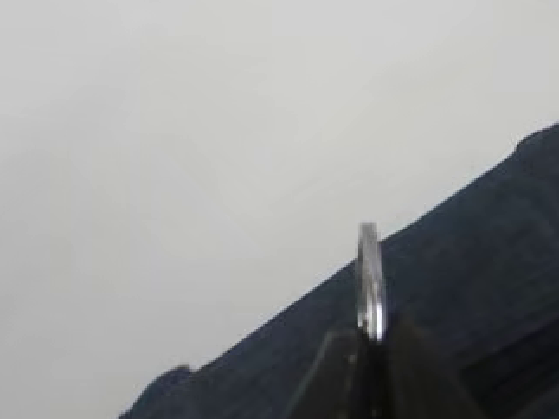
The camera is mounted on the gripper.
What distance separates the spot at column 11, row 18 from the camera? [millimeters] 679
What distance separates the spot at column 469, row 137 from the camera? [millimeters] 477
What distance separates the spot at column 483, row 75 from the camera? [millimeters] 506
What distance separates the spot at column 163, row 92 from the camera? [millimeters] 573
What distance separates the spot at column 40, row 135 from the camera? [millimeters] 575
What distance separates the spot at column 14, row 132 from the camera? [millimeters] 584
